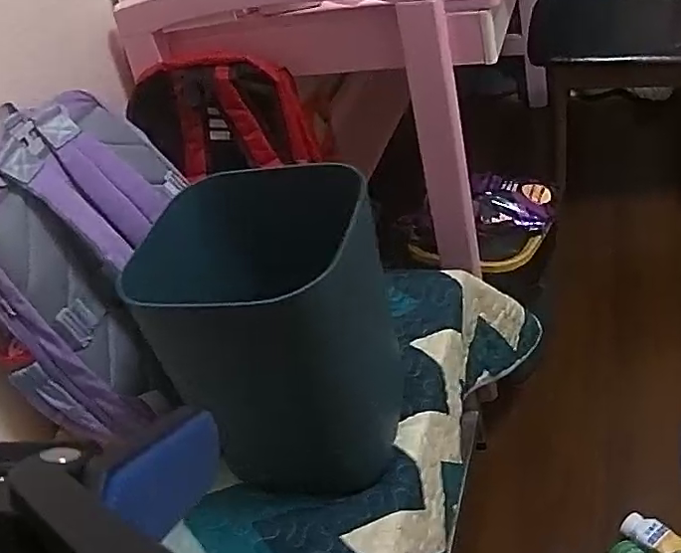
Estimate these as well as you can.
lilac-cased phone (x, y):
Lilac-cased phone not found.
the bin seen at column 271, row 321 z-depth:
61.3 cm.
